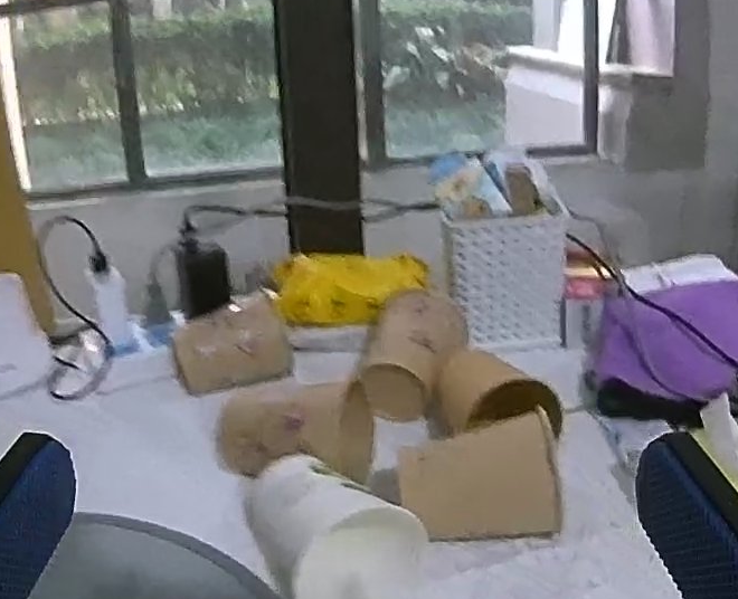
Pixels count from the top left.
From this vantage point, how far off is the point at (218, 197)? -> around 27.8 inches
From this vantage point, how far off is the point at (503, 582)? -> around 13.3 inches
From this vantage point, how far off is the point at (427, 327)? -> around 19.3 inches
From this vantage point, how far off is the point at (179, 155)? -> around 26.8 inches
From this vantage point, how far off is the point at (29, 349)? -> around 22.0 inches
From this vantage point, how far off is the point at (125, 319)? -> around 21.5 inches
